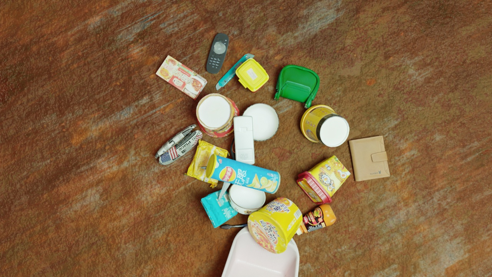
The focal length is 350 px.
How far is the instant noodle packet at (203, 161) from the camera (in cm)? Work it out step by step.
Edges: (214, 145), (199, 180)
Physical span parallel to the image plane ≈ 12.0 cm
Apparent span = √((214 - 199)² + (180 - 145)²) = 38 px
Distance = focal length × physical span / apparent span = 350 × 12.0 / 38 = 110.5 cm
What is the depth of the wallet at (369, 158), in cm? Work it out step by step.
Edges: (366, 137), (372, 179)
Physical span parallel to the image plane ≈ 13.1 cm
Apparent span = √((372 - 366)² + (179 - 137)²) = 42 px
Distance = focal length × physical span / apparent span = 350 × 13.1 / 42 = 109.2 cm
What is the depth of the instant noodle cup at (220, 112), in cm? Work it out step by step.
Edges: (217, 93), (217, 137)
Physical span parallel to the image plane ≈ 13.6 cm
Apparent span = 137 - 93 = 44 px
Distance = focal length × physical span / apparent span = 350 × 13.6 / 44 = 108.2 cm
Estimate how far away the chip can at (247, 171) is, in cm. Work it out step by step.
Edges: (206, 164), (279, 185)
Physical span parallel to the image plane ≈ 22.0 cm
Apparent span = √((279 - 206)² + (185 - 164)²) = 76 px
Distance = focal length × physical span / apparent span = 350 × 22.0 / 76 = 101.3 cm
